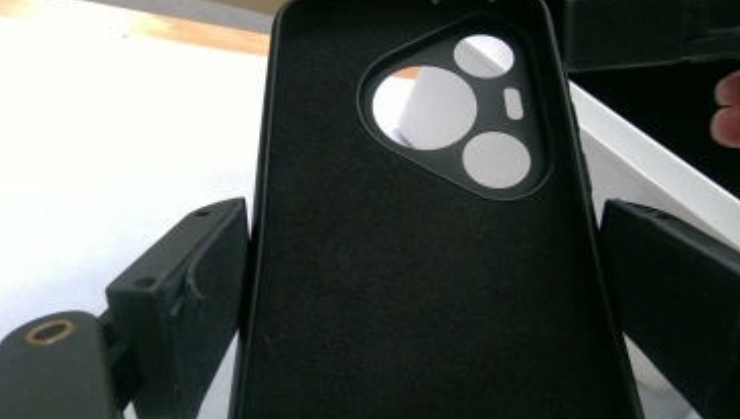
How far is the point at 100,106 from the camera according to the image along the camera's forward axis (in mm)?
245

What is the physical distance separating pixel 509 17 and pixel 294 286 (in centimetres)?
9.1

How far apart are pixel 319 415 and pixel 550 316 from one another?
0.046 metres

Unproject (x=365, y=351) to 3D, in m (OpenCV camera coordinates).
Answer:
(-0.001, 0.026, 0.080)

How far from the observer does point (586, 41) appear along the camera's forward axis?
0.148 meters

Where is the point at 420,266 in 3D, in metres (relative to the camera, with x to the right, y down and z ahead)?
(0.010, 0.011, 0.088)

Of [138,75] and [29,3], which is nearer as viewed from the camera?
[138,75]

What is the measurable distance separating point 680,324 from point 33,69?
309mm

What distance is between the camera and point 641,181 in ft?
0.745

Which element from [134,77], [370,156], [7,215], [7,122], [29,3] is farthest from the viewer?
[29,3]

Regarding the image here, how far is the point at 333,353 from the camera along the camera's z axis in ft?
0.262

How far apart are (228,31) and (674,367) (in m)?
0.470

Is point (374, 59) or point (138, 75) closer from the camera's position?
point (374, 59)

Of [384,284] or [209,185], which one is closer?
[384,284]

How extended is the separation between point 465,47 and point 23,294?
10.95 inches

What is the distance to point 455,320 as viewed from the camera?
83 millimetres

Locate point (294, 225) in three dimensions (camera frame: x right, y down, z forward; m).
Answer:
(-0.015, 0.003, 0.091)

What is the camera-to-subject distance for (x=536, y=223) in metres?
0.090

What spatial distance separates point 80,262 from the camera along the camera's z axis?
169mm

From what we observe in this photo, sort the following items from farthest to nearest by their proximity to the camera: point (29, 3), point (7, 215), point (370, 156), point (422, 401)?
1. point (29, 3)
2. point (7, 215)
3. point (370, 156)
4. point (422, 401)

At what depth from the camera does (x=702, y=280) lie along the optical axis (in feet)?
0.204

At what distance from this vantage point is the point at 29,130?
0.692 ft
